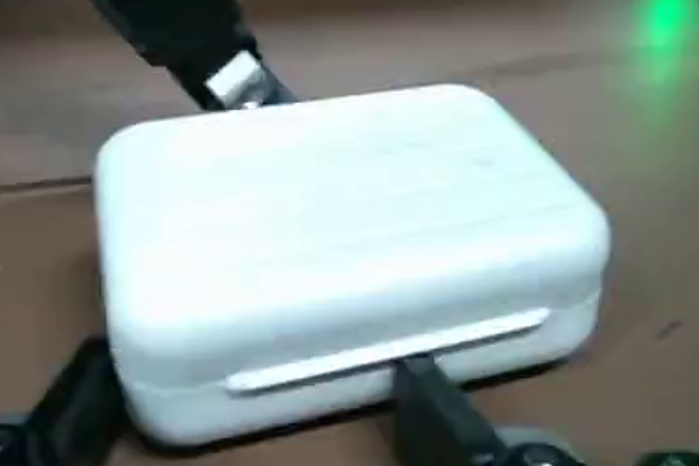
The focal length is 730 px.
(1) Where does the lid sit, left or right, with respect to the gripper?
Solution: right
